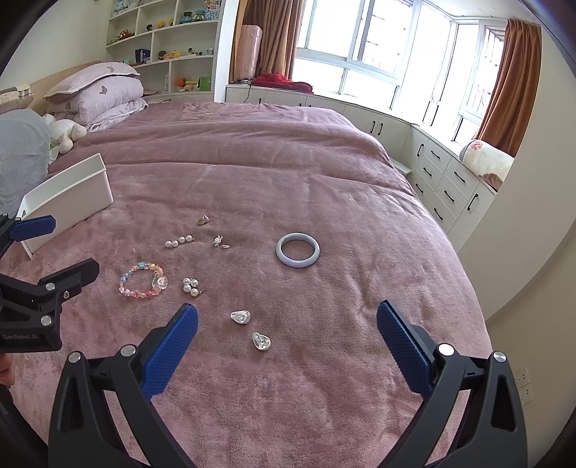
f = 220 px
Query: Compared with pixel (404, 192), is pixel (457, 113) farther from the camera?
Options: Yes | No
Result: Yes
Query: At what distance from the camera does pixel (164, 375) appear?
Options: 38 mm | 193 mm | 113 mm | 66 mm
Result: 66 mm
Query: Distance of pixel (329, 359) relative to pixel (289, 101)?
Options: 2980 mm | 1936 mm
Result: 1936 mm
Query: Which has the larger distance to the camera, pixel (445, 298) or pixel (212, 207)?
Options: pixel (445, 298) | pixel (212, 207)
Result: pixel (212, 207)
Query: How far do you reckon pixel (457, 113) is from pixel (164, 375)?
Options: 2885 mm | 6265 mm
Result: 2885 mm
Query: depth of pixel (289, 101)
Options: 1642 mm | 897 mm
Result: 1642 mm
